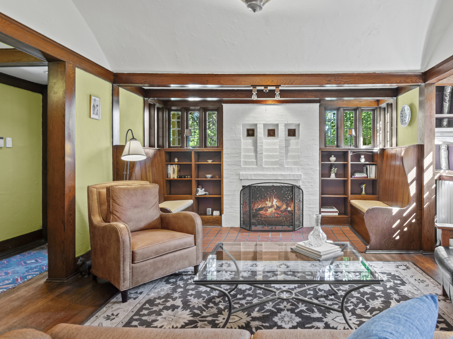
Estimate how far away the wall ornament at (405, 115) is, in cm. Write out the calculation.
Edges: (404, 104), (404, 127)
Physical span ≈ 33.1 cm
Span in pixels = 127 - 104 = 23 px
Focal length ≈ 260 px
Distance from the camera = focal length × physical span / span in pixels = 260 × 33.1 / 23 = 374.2 cm
